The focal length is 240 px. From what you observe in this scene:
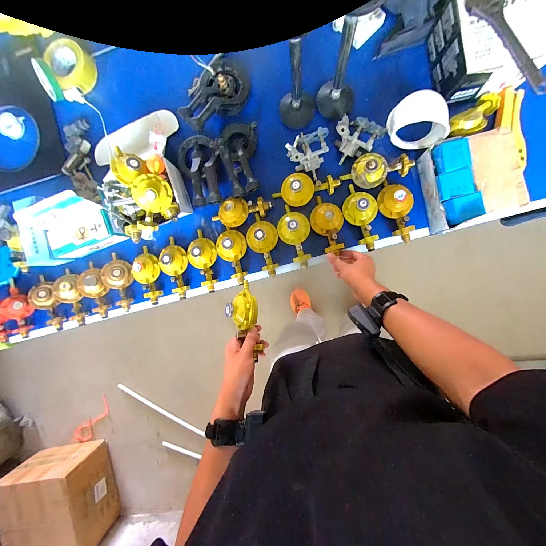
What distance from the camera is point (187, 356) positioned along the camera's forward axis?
1.67 m

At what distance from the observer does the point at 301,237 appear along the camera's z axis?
24.22 inches

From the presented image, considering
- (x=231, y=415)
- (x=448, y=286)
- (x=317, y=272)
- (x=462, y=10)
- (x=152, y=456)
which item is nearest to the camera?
(x=231, y=415)

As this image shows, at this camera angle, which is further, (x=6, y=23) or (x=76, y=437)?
(x=76, y=437)

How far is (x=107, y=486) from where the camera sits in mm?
1608

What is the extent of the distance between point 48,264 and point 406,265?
1.69 m

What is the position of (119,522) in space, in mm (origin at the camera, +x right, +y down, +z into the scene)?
(-1031, 1678, 1589)

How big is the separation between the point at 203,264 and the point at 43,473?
6.590 feet

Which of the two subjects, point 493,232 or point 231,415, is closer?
point 231,415

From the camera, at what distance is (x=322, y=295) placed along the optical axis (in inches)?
53.45

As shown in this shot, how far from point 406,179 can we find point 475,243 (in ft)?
4.03

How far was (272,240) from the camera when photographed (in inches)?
24.61

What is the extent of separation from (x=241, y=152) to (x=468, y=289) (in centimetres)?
168.7

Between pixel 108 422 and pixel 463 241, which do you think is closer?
pixel 463 241

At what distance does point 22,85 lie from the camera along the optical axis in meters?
0.78

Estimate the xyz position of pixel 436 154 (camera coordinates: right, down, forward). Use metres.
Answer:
(0.371, -0.269, 0.536)

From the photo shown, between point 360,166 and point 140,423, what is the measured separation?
2.06 meters

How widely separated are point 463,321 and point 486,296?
0.715ft

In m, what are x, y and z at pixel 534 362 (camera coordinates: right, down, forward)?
(1.409, 0.483, 1.275)

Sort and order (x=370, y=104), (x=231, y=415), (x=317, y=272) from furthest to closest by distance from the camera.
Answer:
(x=317, y=272)
(x=370, y=104)
(x=231, y=415)

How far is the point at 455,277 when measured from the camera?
58.34 inches

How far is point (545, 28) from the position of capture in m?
0.48

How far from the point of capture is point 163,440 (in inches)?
63.16
